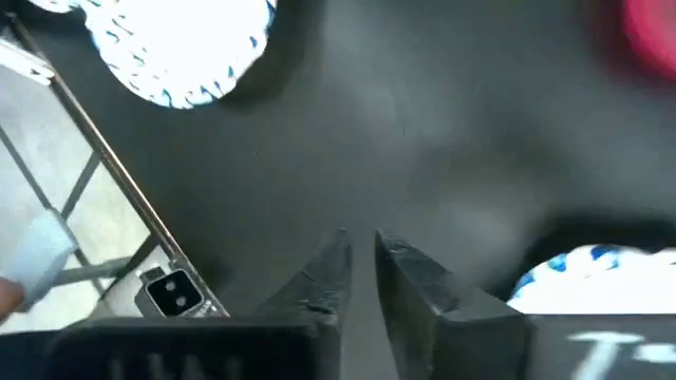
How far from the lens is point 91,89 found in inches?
14.98

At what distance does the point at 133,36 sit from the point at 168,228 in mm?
185

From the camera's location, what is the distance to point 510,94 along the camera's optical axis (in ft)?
0.686

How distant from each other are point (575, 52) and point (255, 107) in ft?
0.740

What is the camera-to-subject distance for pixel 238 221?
0.319 meters

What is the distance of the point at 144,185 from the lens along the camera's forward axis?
1.205 ft

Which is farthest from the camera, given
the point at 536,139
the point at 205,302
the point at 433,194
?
the point at 205,302

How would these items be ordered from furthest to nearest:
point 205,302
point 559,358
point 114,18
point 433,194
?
point 205,302 > point 114,18 > point 433,194 > point 559,358

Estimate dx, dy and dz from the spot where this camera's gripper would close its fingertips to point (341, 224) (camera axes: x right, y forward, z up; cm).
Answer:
(-0.6, 16.4, -0.7)

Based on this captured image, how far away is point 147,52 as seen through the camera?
0.976 feet

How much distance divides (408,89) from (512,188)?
9.4 centimetres

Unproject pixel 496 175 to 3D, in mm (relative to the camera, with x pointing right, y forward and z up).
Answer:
(101, 216, 10)

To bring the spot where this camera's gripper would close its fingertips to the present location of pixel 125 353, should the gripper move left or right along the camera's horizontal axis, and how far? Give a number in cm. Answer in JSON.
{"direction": "left", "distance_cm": 3.2}

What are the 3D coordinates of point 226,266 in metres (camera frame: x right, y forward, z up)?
(-0.105, 0.334, -0.072)

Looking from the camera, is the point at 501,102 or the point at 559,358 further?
the point at 501,102

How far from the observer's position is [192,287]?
33.7 cm

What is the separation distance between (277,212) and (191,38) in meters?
0.166

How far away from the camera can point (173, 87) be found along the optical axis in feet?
0.889

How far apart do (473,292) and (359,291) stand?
216 mm

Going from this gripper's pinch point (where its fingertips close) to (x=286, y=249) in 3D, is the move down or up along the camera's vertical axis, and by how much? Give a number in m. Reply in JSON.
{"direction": "down", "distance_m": 0.032}

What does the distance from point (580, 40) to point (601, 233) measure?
0.110m

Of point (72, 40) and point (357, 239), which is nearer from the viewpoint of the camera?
point (357, 239)

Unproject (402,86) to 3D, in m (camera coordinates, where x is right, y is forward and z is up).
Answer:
(0.046, 0.237, 0.073)

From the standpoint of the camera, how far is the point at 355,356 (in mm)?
285

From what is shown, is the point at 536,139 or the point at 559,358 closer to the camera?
the point at 559,358

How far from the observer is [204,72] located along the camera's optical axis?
0.262 m

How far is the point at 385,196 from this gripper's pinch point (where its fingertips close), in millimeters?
146
